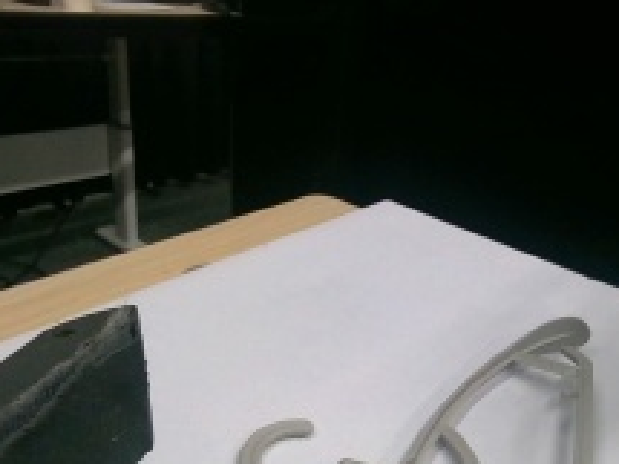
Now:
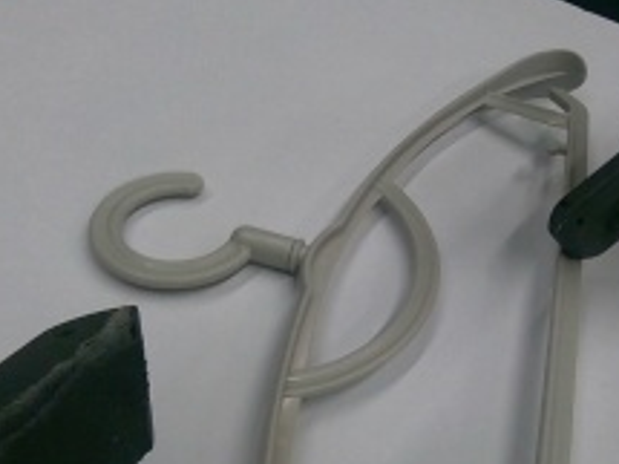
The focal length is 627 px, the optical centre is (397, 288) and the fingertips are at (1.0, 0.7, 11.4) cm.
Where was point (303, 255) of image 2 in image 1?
out of view
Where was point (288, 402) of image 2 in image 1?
out of view
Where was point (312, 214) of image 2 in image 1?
[390, 450]
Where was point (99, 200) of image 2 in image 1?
[244, 440]
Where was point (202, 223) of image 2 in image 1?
[315, 455]
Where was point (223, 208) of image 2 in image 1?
[329, 445]
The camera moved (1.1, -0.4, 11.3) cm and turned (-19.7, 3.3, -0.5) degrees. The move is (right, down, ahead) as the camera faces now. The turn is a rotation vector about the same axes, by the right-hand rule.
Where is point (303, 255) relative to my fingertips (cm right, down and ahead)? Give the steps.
Match in image 1: out of view, so can't triangulate
Estimated depth ≈ 24.7 cm
Right of the camera = (x - centre x) × depth / focal length = (303 - 397) × 24.7 / 627 = -3.7 cm
Down from the camera = (y - centre y) × depth / focal length = (255 - 288) × 24.7 / 627 = -1.3 cm
Offset = (right, down, depth) - fingertips = (-3.7, -1.3, 24.7) - (1.0, 0.7, 11.4) = (-4.7, -2.0, 13.3) cm
Between the fingers? no
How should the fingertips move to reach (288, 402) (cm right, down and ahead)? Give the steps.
Match in image 1: out of view, so can't triangulate
Estimated depth ≈ 20.6 cm
Right of the camera = (x - centre x) × depth / focal length = (288 - 397) × 20.6 / 627 = -3.6 cm
Down from the camera = (y - centre y) × depth / focal length = (402 - 288) × 20.6 / 627 = 3.7 cm
Offset = (right, down, depth) - fingertips = (-3.6, 3.7, 20.6) - (1.0, 0.7, 11.4) = (-4.6, 3.0, 9.2) cm
Between the fingers? no
